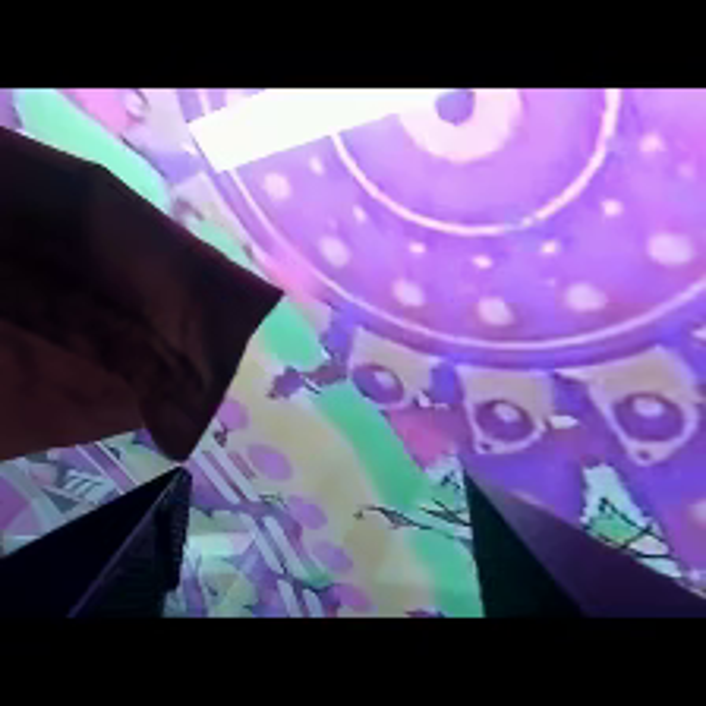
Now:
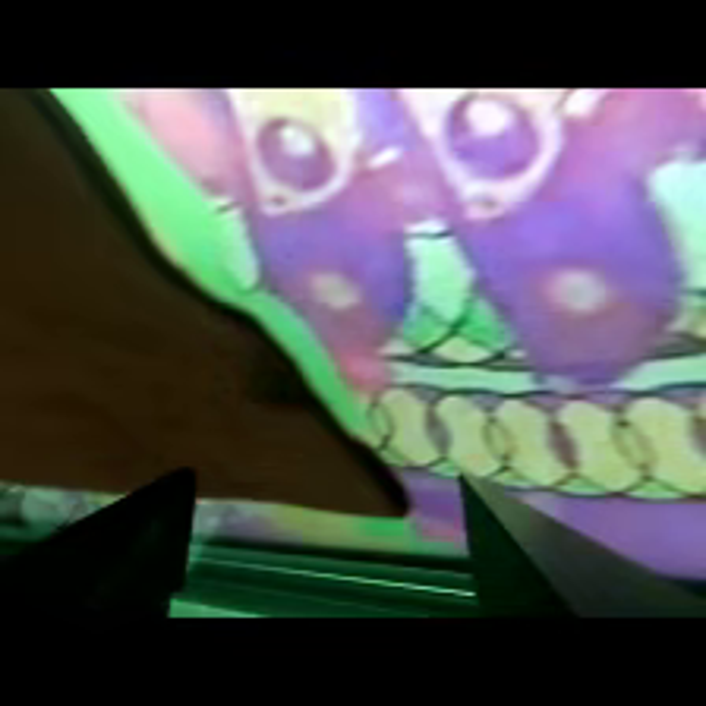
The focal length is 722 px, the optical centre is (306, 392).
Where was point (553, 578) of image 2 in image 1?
on the gripper
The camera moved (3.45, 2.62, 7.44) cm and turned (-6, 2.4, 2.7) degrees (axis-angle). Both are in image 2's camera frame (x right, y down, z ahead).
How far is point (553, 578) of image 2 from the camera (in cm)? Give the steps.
Same point in image 1: it moves with the camera, so can't triangulate
Depth ≈ 11.8 cm
